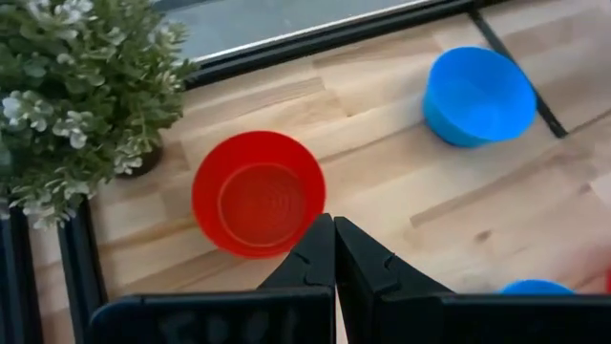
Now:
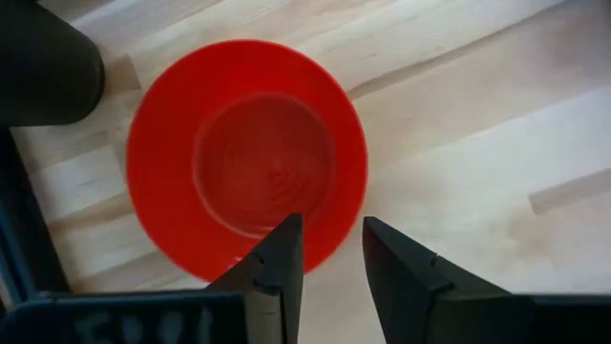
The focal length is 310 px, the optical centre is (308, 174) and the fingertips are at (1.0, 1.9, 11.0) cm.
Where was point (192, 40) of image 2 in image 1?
[222, 134]
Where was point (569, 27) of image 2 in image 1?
[415, 137]
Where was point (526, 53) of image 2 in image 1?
[398, 148]
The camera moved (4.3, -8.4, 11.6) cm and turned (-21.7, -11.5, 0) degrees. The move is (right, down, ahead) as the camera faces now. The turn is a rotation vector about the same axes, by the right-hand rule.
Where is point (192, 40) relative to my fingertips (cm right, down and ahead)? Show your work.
Same point in image 1: (222, 134)
Lens distortion: small
With the camera's turn undone = (222, 134) rotated by (21.7, 11.5, 0) degrees = (280, 6)
Disparity in x = 280 − 192 = 88 px
Pixels from centre = 280 − 308 = -28 px
Depth = (focal length × move right − pixels from centre × move ahead) ÷ disparity = (310 × 4.3 − (-28) × 11.6) ÷ 88 = (1333 − (-324.8)) ÷ 88 = 1657.8 ÷ 88 = 18.8 cm
Right of the camera = (x − centre x) × depth ÷ focal length = (192 − 308) × 18.8 ÷ 310 = -7.0 cm
Down from the camera = (y − centre y) × depth ÷ focal length = (40 − 174) × 18.8 ÷ 310 = -8.1 cm
Offset = (right, down, depth) − fingertips = (-7.0, -8.1, 18.8) − (1.0, 1.9, 11.0) = (-8.0, -10.0, 7.8) cm
Between the fingers? no
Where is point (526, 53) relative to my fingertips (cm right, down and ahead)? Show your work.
Same point in image 1: (398, 148)
Lens distortion: small
With the camera's turn undone = (398, 148) rotated by (21.7, 11.5, 0) degrees = (487, 10)
Disparity in y = 10 − 53 = -43 px
Pixels from centre = 10 − 174 = -164 px
Depth = (focal length × move down − pixels from centre × move ahead) ÷ disparity = (310 × (-8.4) − (-164) × 11.6) ÷ (-43) = (-2604 − (-1902.4)) ÷ (-43) = -701.6 ÷ (-43) = 16.3 cm
Right of the camera = (x − centre x) × depth ÷ focal length = (526 − 308) × 16.3 ÷ 310 = 11.5 cm
Down from the camera = (y − centre y) × depth ÷ focal length = (53 − 174) × 16.3 ÷ 310 = -6.4 cm
Offset = (right, down, depth) − fingertips = (11.5, -6.4, 16.3) − (1.0, 1.9, 11.0) = (10.5, -8.3, 5.3) cm
Between the fingers? no
